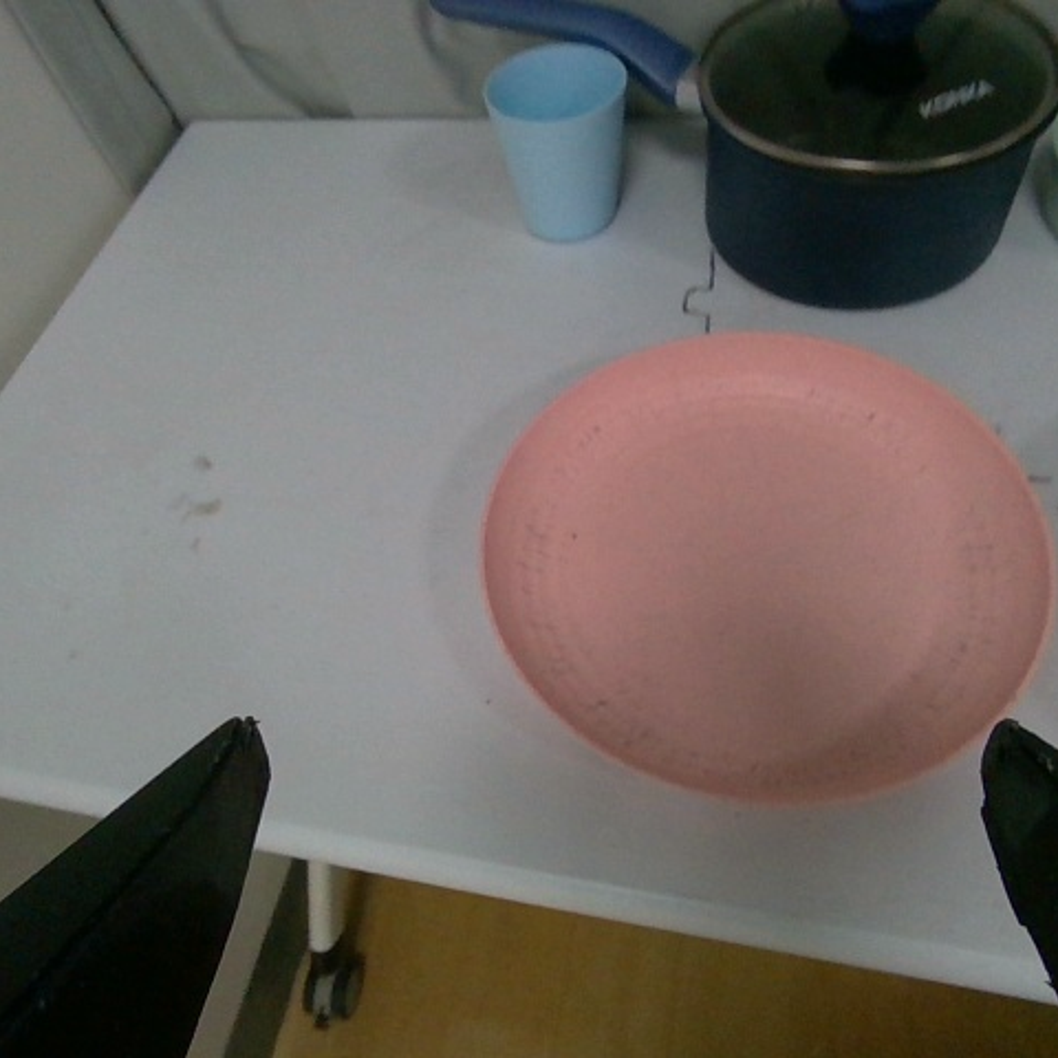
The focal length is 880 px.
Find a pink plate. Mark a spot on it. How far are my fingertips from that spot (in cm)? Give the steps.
Where the fingertips would meet: pixel (601, 727), depth: about 10.2 cm
Pink plate: pixel (768, 563), depth: about 38.5 cm
Forward = object depth - fingertip depth = 38.5 - 10.2 = 28.3 cm
Right of the fingertips: about 9.8 cm
Down from the fingertips: about -1.2 cm
Straight-line distance = sqrt(forward^2 + right^2 + down^2) = sqrt(28.3^2 + 9.8^2 + (-1.2)^2) = 30.0 cm
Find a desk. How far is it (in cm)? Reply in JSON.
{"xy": [239, 419], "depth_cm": 48.2}
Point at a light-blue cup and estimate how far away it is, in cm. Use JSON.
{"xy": [556, 137], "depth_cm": 46.0}
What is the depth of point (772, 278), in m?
0.473
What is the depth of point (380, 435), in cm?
46.2
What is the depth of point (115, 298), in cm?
55.5
